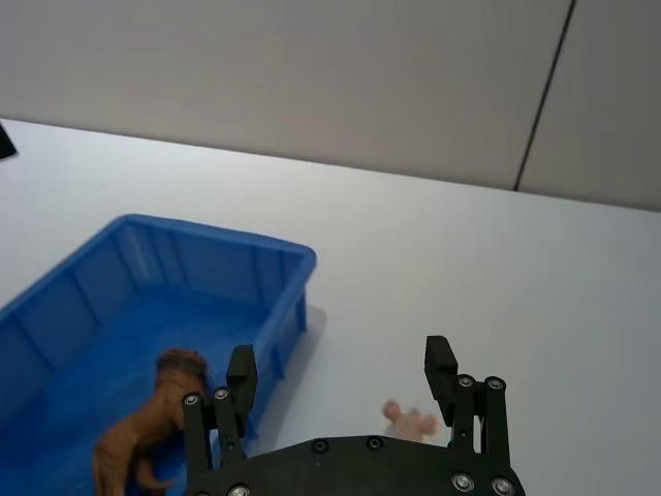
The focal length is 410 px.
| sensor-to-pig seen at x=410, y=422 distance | 23.2 cm |
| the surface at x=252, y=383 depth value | 16.0 cm |
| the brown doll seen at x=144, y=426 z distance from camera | 24.0 cm |
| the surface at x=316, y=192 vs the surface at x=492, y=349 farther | The surface at x=316, y=192 |
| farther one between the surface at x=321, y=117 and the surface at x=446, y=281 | The surface at x=321, y=117 |
